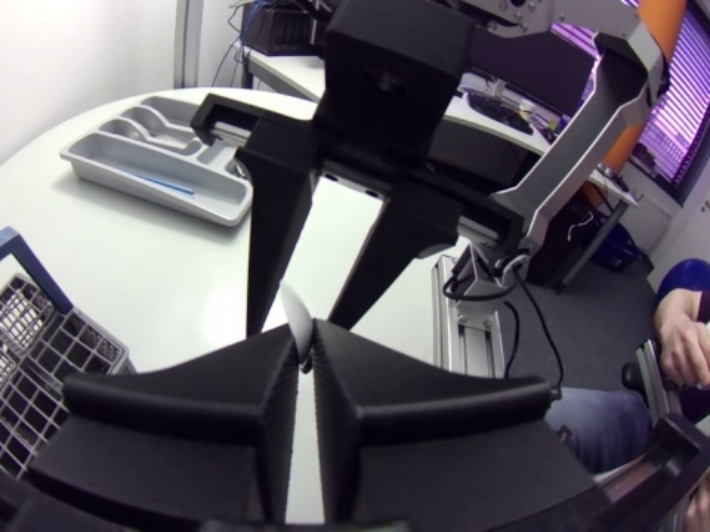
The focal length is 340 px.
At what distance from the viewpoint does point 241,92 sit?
0.787m

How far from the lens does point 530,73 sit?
53.18 inches

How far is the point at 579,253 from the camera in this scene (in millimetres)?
1587

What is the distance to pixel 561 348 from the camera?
4.828 ft

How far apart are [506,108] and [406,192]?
5.420 ft

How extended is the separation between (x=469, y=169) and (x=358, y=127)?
223.8 cm

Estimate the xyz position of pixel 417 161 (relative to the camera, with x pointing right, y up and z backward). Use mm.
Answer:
(27, 42, -132)

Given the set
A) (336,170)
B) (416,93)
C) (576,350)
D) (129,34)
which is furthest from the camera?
(576,350)

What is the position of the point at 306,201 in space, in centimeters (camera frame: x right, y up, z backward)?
(-1.9, 2.6, -13.2)

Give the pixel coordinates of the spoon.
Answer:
[296,314]

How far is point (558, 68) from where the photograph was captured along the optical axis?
1293 mm

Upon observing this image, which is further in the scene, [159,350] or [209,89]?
[209,89]

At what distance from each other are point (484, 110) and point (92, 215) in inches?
56.83

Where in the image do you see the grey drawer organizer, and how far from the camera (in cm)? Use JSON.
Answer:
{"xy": [159, 155], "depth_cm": 45.4}

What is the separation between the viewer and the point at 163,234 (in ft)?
1.338

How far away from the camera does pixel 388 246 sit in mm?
128

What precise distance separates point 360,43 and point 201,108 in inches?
3.59

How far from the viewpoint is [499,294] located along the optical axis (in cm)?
38.0

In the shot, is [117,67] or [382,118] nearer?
[382,118]
